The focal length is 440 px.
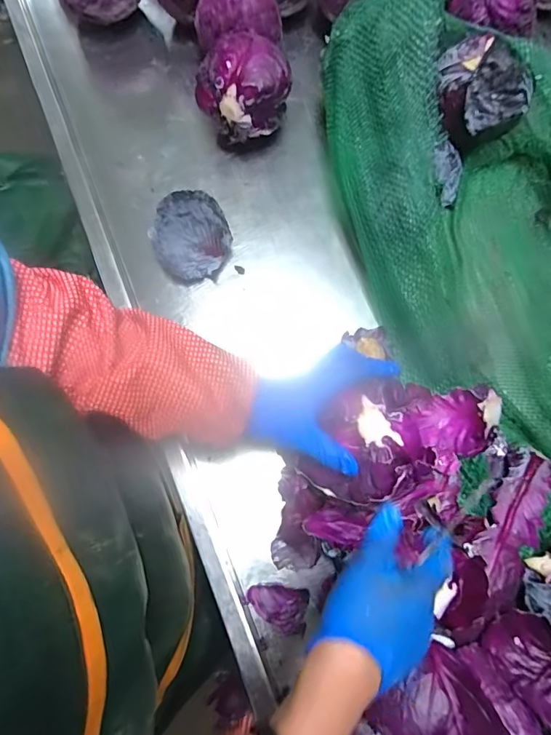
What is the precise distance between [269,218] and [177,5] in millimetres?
318

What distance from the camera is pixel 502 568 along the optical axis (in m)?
0.460

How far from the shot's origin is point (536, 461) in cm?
48.6

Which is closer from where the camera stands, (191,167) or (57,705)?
(57,705)

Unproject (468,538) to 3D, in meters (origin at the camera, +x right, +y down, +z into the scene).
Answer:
(0.209, 0.185, 0.482)

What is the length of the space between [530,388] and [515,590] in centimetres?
22.6

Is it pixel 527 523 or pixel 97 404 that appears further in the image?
pixel 527 523

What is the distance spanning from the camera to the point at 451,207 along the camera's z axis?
1.895ft

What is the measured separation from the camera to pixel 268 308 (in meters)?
0.568

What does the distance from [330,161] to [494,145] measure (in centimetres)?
21.7

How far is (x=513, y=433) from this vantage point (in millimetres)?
539

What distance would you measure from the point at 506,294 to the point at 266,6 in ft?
1.566

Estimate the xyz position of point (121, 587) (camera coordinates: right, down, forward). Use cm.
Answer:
(-8.5, 12.1, 24.4)

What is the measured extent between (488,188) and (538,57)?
0.477 feet

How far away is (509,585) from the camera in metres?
0.455

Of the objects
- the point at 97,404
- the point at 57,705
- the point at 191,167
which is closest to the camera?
the point at 57,705

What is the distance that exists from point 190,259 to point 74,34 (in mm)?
405

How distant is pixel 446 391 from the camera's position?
1.689ft

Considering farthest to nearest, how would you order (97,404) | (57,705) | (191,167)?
(191,167) → (97,404) → (57,705)

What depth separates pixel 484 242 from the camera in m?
0.582

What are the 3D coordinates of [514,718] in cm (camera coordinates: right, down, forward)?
(21.9, 32.1, 40.7)

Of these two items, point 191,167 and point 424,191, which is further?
point 191,167

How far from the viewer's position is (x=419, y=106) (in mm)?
502
